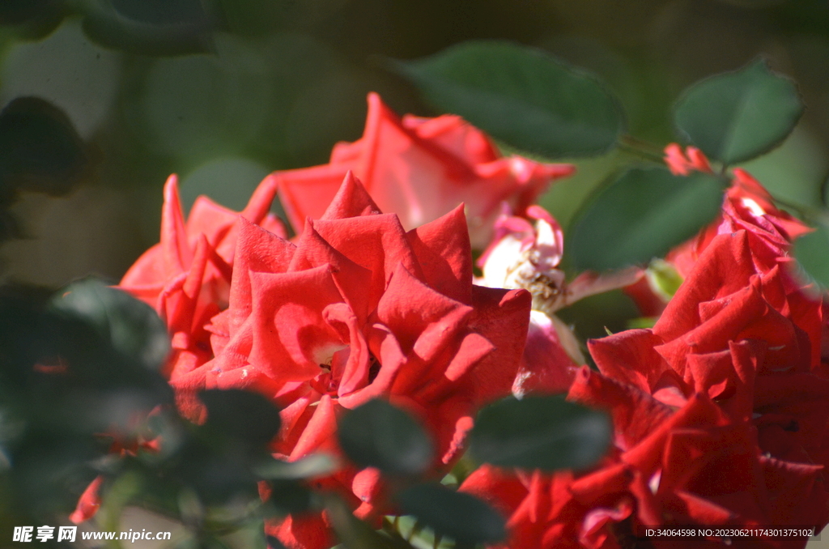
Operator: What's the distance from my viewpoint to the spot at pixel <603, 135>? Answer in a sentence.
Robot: It's 0.177 metres away.
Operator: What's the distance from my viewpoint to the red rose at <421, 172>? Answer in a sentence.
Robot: Its depth is about 0.247 metres.
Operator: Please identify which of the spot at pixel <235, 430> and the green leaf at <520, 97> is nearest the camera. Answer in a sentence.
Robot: That would be the spot at pixel <235, 430>.
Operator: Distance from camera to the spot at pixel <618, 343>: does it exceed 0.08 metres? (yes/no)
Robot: yes
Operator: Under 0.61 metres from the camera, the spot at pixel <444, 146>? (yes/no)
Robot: yes
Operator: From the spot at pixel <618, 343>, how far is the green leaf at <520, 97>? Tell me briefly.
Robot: Approximately 0.045 metres.
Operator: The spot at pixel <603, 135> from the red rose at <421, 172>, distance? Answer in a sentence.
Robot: It's about 0.077 metres.
